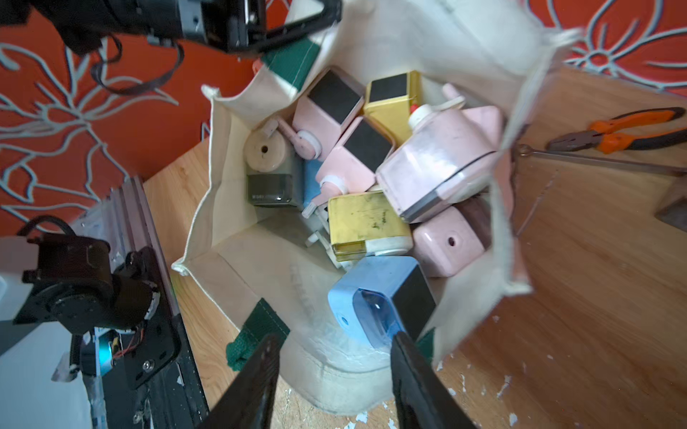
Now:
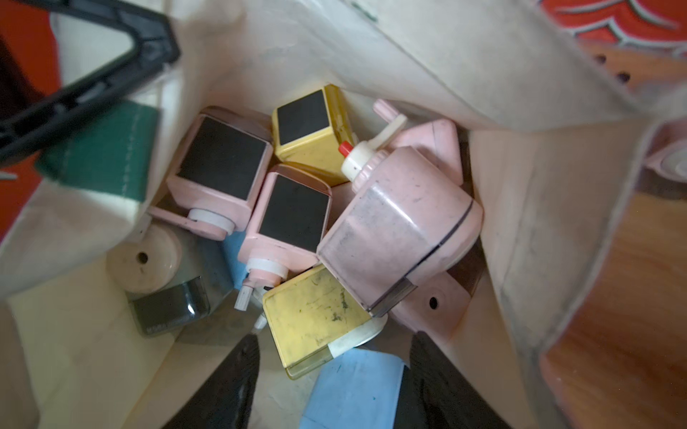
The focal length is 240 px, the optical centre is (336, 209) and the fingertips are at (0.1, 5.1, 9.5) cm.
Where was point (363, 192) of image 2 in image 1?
[420, 130]
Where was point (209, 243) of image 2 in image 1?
[299, 161]
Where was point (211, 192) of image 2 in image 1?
[322, 113]
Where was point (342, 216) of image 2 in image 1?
[401, 146]
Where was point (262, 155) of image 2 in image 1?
[356, 103]
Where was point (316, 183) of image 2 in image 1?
[386, 134]
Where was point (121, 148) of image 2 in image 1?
[299, 60]
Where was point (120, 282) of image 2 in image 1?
[247, 159]
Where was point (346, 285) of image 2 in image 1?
[391, 195]
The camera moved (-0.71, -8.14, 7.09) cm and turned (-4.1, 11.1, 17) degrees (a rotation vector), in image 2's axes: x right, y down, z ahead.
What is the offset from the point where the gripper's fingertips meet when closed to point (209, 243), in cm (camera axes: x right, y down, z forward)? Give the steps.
Match in image 1: (299, 161)
Lens distortion: small, but non-square pixels can throw off triangulation
Estimated depth ~ 21.3 cm
Right of the camera ~ -11.2 cm
Down from the camera ~ 2.8 cm
Offset = (right, down, depth) - fingertips = (-11.2, 2.8, 21.3) - (0.1, 5.1, 9.5) = (-11.3, -2.3, 11.8) cm
Would the fingertips close on that exact spot? no
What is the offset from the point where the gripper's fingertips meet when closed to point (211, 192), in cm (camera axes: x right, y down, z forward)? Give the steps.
Match in image 1: (322, 113)
Lens distortion: small, but non-square pixels can throw off triangulation
Estimated depth ~ 15.8 cm
Right of the camera = (x - centre x) * depth / focal length = (211 - 336) * 15.8 / 240 = -8.2 cm
Down from the camera = (y - centre y) * depth / focal length = (192 - 209) * 15.8 / 240 = -1.1 cm
Offset = (right, down, depth) - fingertips = (-8.2, -1.1, 15.8) - (0.1, 5.1, 9.5) = (-8.3, -6.2, 6.3) cm
Would the fingertips close on that exact spot? no
